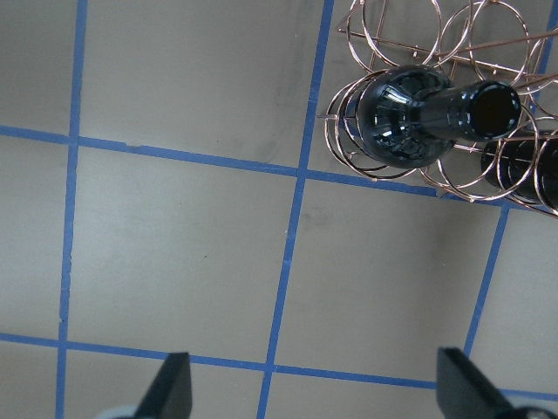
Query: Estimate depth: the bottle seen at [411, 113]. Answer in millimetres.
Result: About 258 millimetres.
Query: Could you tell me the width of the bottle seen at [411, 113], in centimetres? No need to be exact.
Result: About 6 centimetres, judging by the image.
